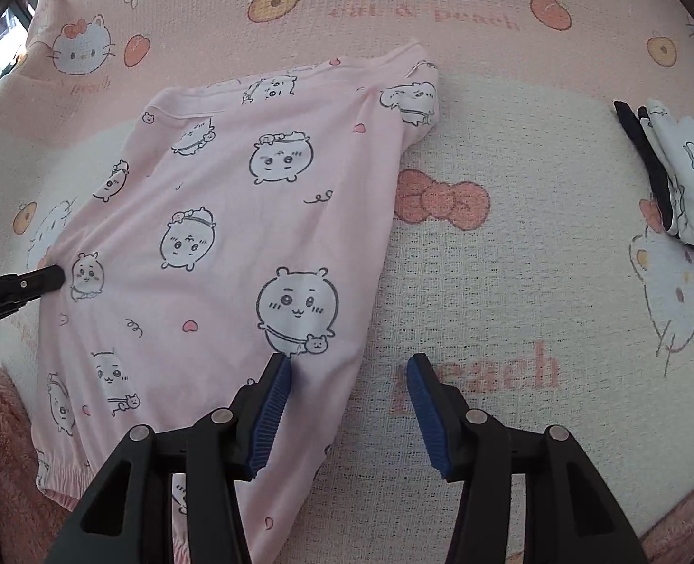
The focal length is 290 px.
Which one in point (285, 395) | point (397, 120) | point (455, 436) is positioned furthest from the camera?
point (397, 120)

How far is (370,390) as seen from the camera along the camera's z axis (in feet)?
0.407

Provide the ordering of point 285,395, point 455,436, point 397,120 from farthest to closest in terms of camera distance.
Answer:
1. point 397,120
2. point 285,395
3. point 455,436

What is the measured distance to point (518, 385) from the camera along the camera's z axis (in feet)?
0.364

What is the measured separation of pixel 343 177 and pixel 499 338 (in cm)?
11.0

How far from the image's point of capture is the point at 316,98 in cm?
17.0

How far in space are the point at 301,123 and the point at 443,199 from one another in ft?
0.330

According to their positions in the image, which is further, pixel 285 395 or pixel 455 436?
pixel 285 395

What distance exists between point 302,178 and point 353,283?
0.225 feet

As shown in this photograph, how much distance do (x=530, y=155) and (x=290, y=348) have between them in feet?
0.584

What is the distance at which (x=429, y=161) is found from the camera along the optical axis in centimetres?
15.3

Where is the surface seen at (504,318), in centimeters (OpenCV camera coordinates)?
(7.3, 1.6, 12.1)

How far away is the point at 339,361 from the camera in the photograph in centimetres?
12.2

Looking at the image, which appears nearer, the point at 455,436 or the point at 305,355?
the point at 455,436

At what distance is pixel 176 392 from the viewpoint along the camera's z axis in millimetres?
131

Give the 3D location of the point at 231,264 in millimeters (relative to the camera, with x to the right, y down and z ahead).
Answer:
(-62, -10, 148)

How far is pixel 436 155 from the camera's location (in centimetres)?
15.4

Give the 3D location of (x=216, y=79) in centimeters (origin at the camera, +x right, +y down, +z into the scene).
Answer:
(-14.1, -22.3, 23.9)

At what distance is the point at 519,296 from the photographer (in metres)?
0.123

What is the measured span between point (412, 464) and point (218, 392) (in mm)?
99

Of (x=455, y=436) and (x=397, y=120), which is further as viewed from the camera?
(x=397, y=120)

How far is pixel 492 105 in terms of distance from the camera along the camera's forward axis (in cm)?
16.0

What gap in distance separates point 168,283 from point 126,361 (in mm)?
59
